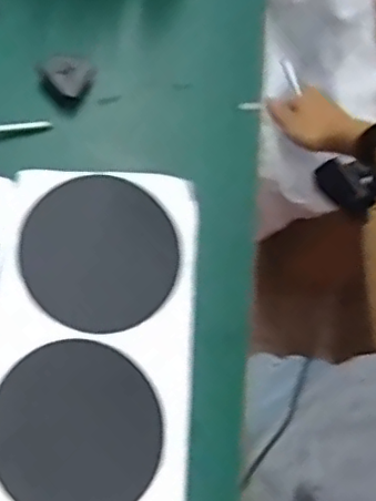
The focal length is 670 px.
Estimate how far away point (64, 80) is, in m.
0.48
